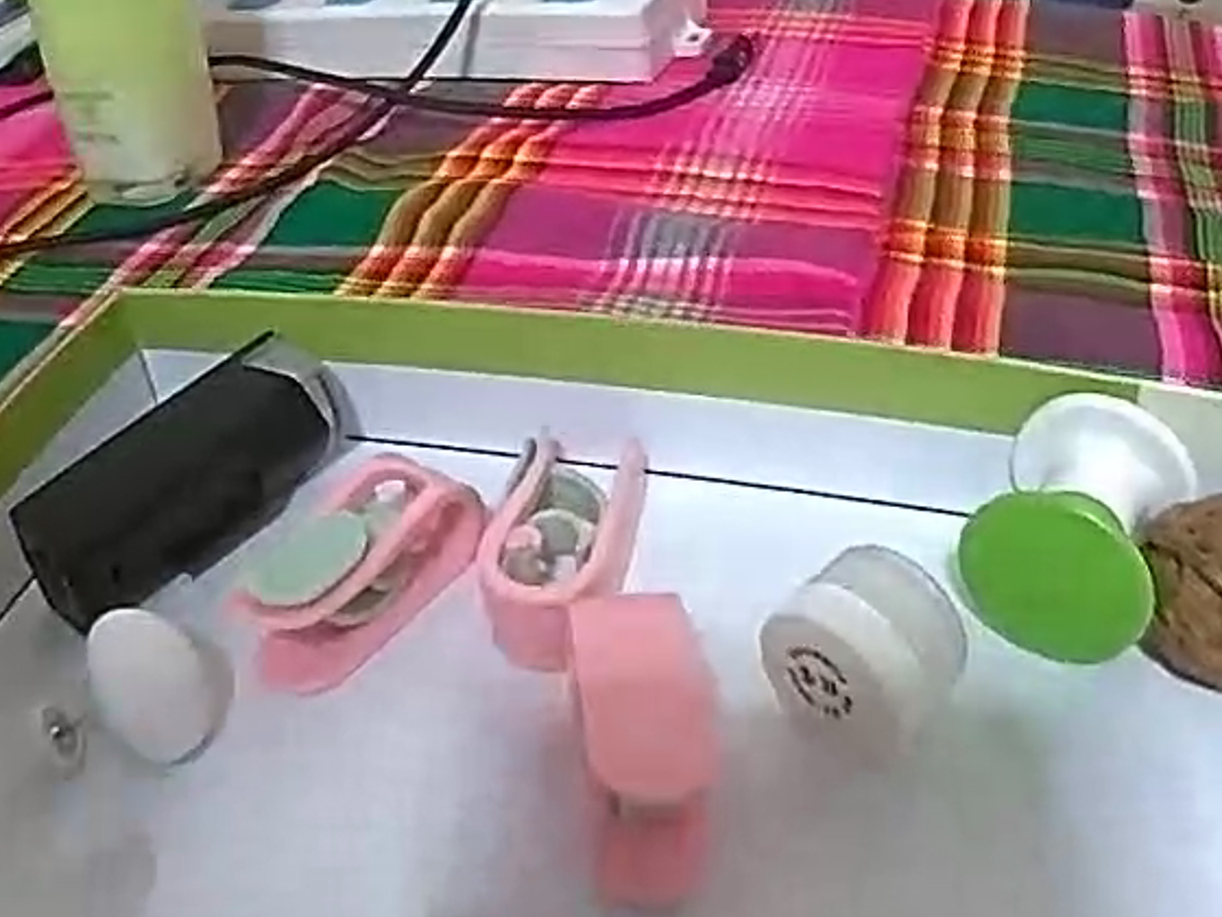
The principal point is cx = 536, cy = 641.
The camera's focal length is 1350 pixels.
Prompt: Relative to the camera, what is the 3D location of the white plug? Give three values in inches along the axes x right, y down, z forward.
Response: (-2.4, 0.2, 8.1)

